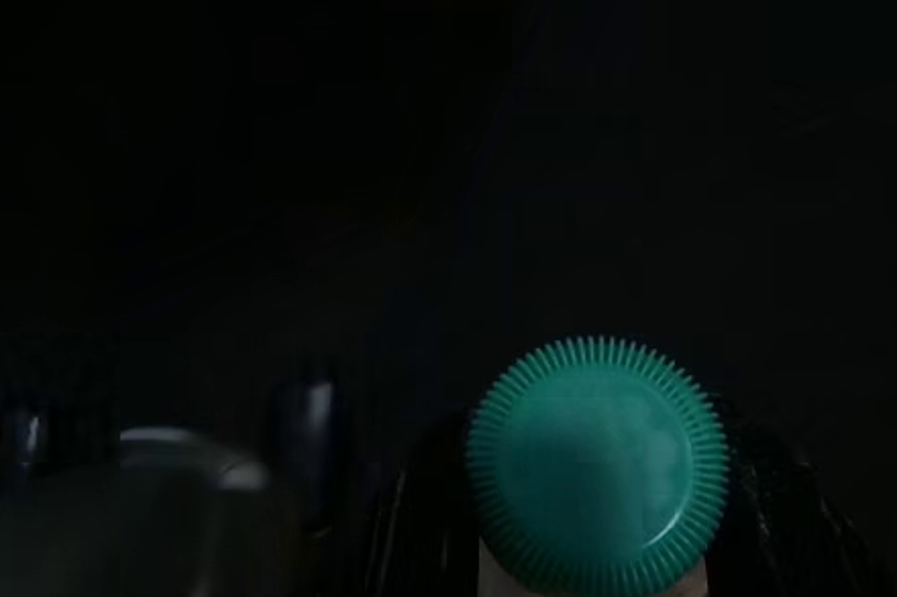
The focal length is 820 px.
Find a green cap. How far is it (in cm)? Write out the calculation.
Position in the image: (596, 443)
Opposite edges: (469, 470), (726, 470)
Size in pixels = 726 − 469 = 257 px
Actual size ≈ 2.6 cm
Depth = focal length × actual size / size in pixels = 820 × 2.6 / 257 = 8.3 cm
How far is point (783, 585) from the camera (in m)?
0.07
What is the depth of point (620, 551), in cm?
7.9
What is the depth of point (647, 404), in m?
0.08
